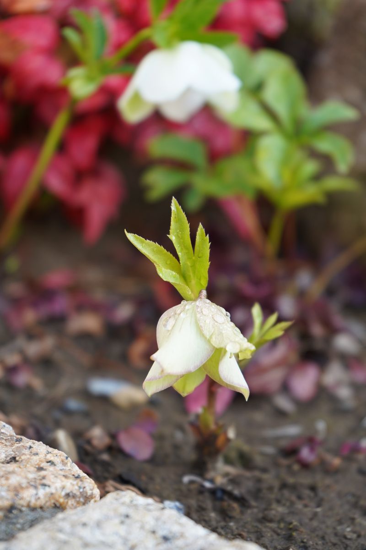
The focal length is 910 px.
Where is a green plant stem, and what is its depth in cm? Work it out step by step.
Location: (275, 233)
Endpoints: (270, 257), (280, 209)
Span in the image = √((280 - 270)² + (257 - 209)²) = 49 px
True span ≈ 3.2 cm
Distance from the camera = focal length × true span / span in the image = 910 × 3.2 / 49 = 59.4 cm
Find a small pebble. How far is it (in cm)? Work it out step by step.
Location: (104, 386)
Endpoints: (87, 387), (129, 384)
Span in the image = √((129 - 87)² + (387 - 384)²) = 42 px
True span ≈ 2.5 cm
Distance from the camera = focal length × true span / span in the image = 910 × 2.5 / 42 = 54.2 cm
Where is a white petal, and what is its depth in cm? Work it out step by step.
Location: (184, 345)
Endpoints: (173, 374), (193, 304)
Span in the image = √((193 - 173)² + (374 - 304)²) = 73 px
True span ≈ 2.8 cm
Distance from the camera = focal length × true span / span in the image = 910 × 2.8 / 73 = 34.9 cm
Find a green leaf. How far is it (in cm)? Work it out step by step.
Location: (182, 243)
Endpoints: (173, 197), (196, 296)
Span in the image = √((196 - 173)² + (296 - 197)²) = 102 px
True span ≈ 4.0 cm
Distance from the camera = focal length × true span / span in the image = 910 × 4.0 / 102 = 35.7 cm
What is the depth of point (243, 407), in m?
0.54
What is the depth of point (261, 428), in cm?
51.6
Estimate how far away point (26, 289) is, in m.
0.61
